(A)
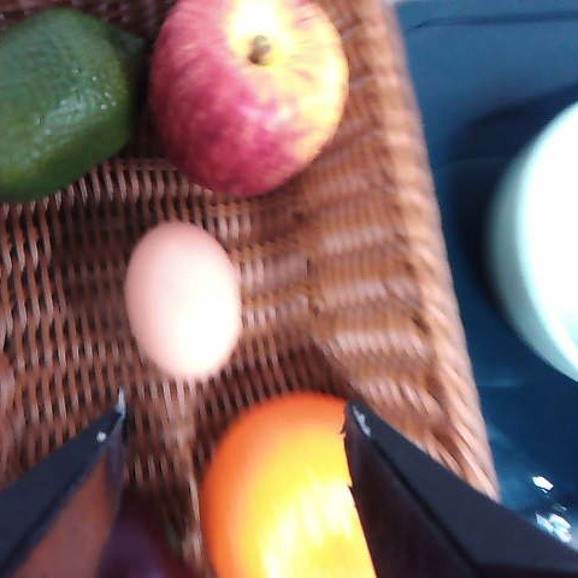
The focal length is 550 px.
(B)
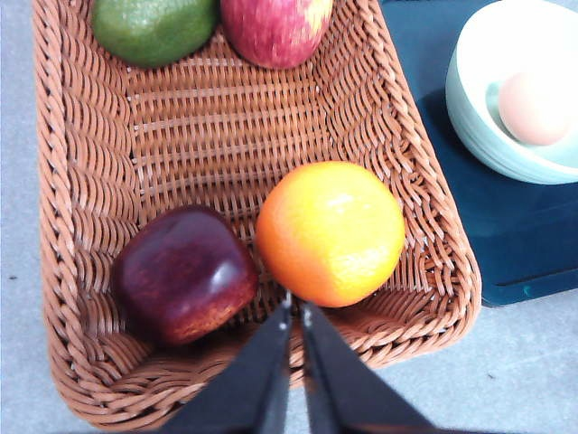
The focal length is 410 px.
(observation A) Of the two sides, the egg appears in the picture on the left.
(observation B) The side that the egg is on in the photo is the right.
